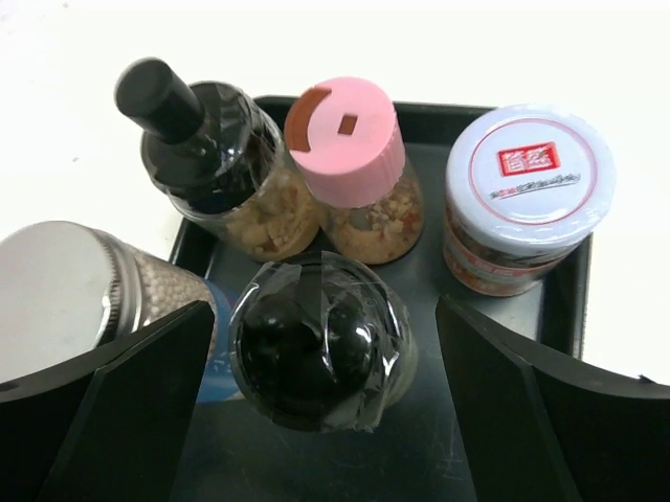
Question: Along the viewing direction, how far away is the domed bottle at pixel x=319, y=345 (centimetres)? No need to be exact.
Answer: 13

Question: Depth of pixel x=318, y=257 from the viewer (centimetres)? No need to be exact.
Answer: 15

Question: whether the spout bottle at pixel x=209, y=157 is farther from the viewer than pixel x=628, y=74
Answer: no

Question: Need depth of pixel x=510, y=166 from the camera. I need it in centimetres. No need to be exact.
Answer: 16

Question: Estimate how far from the lens pixel x=624, y=320 is. I need it in centimetres. No need to be exact.
Answer: 22

Question: Along the viewing direction, how far away is pixel x=426, y=96 (centimetres)? No need to be exact.
Answer: 29

Question: Please report the distance between the lens and pixel x=396, y=240. I need it in centimetres. No need to be exact.
Answer: 23

Question: dist the domed bottle at pixel x=319, y=345 to the spout bottle at pixel x=209, y=157 (centimetres)? No need to be exact.
Answer: 9

